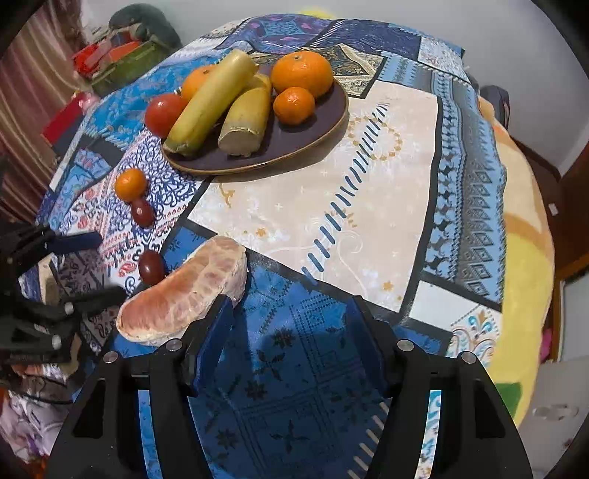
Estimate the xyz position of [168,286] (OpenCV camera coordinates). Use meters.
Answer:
(-0.076, 0.028, 0.122)

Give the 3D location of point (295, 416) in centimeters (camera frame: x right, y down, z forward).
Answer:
(0.1, 10.1, 10.3)

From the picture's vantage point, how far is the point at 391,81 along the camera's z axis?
25.2 cm

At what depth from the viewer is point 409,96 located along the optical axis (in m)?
0.22

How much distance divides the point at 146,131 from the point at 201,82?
0.10 m

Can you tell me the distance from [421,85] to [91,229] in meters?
0.48

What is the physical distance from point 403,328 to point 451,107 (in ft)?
0.88

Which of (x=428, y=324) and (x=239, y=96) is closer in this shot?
(x=428, y=324)

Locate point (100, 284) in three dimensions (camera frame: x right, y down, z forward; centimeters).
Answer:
(-16.1, 3.6, 13.8)

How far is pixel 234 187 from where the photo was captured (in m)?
0.17

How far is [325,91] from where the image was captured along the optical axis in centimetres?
19.3

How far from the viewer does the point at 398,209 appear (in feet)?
0.52

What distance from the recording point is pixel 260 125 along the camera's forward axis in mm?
161

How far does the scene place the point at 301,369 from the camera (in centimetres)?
11.6

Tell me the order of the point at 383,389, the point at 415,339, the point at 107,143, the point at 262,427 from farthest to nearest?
the point at 107,143, the point at 415,339, the point at 262,427, the point at 383,389

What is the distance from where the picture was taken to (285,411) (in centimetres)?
10.4

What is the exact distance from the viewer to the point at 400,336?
12.0 centimetres

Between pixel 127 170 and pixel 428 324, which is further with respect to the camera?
pixel 127 170

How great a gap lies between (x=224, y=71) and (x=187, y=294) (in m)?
0.18

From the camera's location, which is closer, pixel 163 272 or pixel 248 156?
pixel 163 272

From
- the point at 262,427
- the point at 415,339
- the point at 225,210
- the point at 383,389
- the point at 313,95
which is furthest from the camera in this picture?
the point at 313,95

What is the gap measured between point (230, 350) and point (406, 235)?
0.14 meters

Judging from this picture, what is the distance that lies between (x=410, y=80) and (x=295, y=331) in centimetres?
37.6
